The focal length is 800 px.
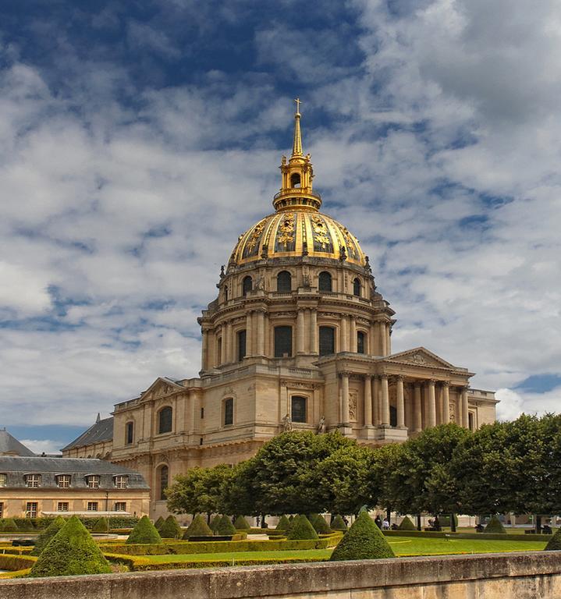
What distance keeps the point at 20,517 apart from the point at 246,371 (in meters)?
24.3

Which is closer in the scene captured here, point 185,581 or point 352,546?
point 185,581

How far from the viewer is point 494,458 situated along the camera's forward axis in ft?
149

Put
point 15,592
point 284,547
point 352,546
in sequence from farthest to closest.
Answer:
point 284,547 > point 352,546 > point 15,592

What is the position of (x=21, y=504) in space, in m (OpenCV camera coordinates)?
(-21.25, 16.80, 66.00)

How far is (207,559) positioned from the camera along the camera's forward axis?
85.6 ft

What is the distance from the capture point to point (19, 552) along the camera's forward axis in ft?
95.3

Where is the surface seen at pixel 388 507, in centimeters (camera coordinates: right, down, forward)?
(701, 1353, 5234)

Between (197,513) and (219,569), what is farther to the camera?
(197,513)

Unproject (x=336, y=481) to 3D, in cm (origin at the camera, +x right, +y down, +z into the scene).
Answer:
(373, 1208, 5334)

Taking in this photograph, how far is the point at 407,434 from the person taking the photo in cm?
7838

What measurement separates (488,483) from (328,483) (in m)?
12.2

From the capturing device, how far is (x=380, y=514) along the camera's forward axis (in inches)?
2655

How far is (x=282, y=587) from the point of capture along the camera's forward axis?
1192cm

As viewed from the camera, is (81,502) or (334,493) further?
(81,502)

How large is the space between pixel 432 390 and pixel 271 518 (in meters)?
21.9

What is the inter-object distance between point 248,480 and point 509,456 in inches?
846

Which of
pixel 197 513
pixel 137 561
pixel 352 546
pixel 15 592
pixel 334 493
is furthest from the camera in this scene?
pixel 197 513

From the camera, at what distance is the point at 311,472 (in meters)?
56.0

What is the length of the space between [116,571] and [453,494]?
101ft

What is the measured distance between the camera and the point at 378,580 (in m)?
12.7

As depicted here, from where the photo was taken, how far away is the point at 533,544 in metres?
34.6

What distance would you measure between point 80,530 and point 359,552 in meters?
5.60
